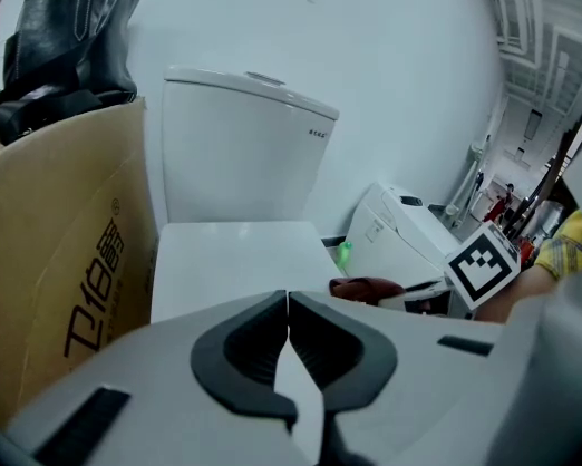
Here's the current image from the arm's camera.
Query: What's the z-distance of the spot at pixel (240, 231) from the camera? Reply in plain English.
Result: The spot at pixel (240, 231) sits about 346mm away.
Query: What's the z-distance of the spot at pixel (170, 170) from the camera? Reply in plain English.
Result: It's 264mm away.
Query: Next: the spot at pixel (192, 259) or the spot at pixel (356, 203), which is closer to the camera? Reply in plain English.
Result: The spot at pixel (192, 259) is nearer.
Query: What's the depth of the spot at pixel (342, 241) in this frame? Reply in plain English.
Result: That's 1096mm.
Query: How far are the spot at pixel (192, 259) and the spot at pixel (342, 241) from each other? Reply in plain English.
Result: 974mm
